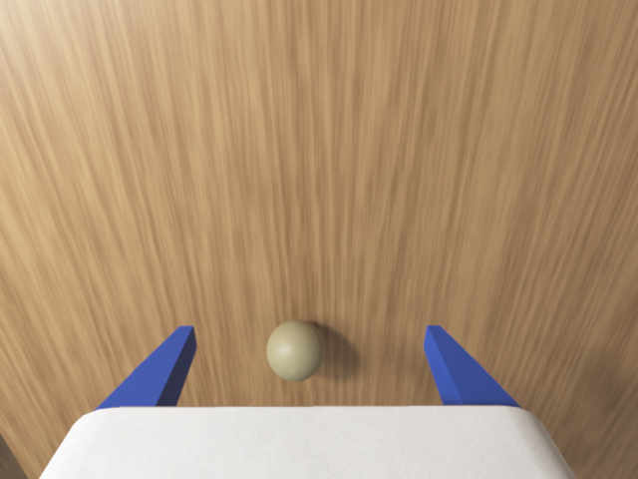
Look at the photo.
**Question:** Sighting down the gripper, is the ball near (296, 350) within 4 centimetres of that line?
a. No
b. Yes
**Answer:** a. No

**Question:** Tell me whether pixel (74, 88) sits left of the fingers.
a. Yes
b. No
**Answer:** a. Yes

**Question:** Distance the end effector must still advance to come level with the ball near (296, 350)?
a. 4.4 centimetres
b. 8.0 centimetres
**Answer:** b. 8.0 centimetres

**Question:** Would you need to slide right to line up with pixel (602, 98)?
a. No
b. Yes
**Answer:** b. Yes

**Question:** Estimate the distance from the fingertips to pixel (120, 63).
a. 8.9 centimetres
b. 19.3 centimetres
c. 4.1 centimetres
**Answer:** b. 19.3 centimetres

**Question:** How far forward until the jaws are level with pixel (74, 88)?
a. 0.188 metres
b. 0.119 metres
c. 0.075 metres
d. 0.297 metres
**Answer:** b. 0.119 metres

